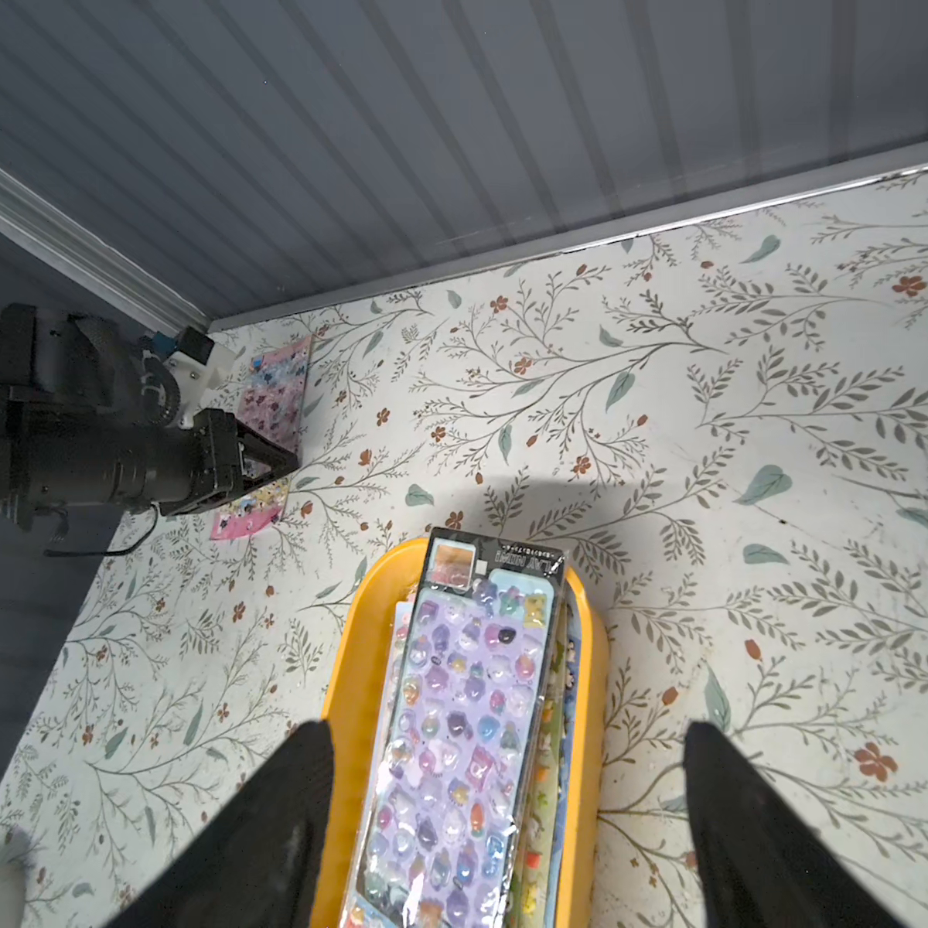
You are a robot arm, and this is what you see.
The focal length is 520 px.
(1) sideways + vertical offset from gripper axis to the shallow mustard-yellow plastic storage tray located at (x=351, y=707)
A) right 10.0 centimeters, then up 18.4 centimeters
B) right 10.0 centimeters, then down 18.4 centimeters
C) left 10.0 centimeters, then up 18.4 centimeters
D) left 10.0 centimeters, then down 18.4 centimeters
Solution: D)
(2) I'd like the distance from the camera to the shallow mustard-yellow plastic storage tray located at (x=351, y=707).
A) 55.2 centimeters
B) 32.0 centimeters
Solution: B)
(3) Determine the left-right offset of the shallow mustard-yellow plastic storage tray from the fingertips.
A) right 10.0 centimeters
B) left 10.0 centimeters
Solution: B)
